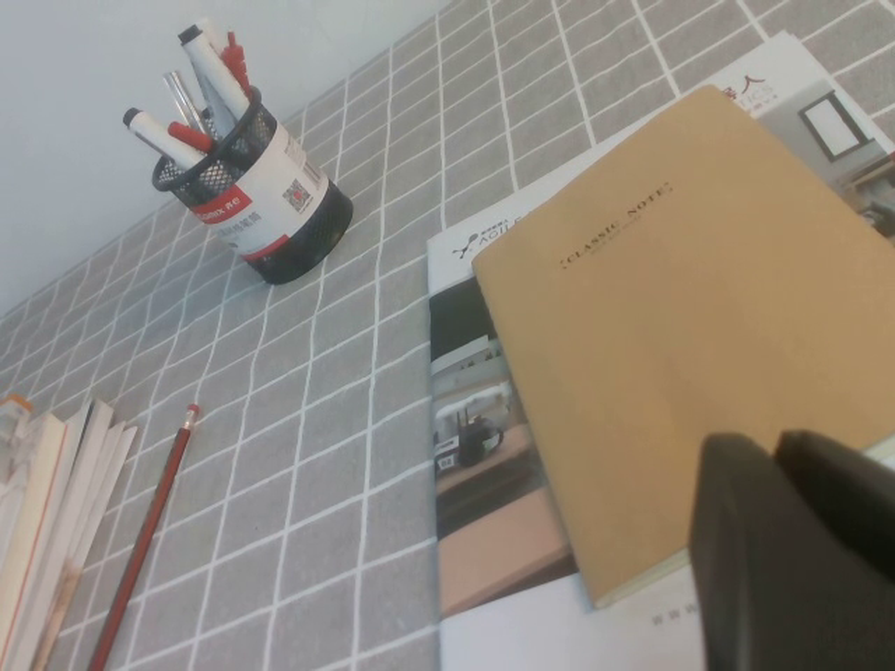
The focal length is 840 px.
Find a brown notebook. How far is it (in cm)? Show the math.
Location: (657, 308)
Edge pixels: (526, 414), (865, 222)
Size in pixels = sqrt((865 - 526)^2 + (414 - 222)^2) = 390 px
Actual size ≈ 13.8 cm
Distance from the camera = focal length * actual size / size in pixels = 840 * 13.8 / 390 = 29.7 cm
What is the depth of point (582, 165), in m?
0.444
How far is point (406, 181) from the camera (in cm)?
55.9
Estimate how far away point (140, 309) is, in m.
0.686
